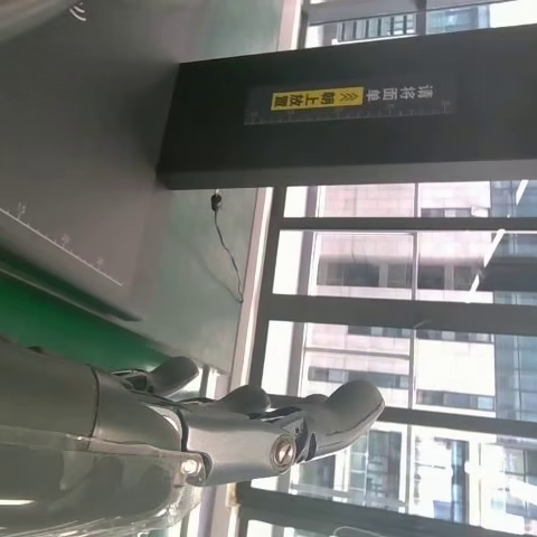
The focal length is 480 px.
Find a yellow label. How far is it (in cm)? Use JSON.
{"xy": [330, 97], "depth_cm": 47.1}
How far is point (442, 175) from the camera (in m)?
0.427
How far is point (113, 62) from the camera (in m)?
0.425
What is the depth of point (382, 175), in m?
0.445
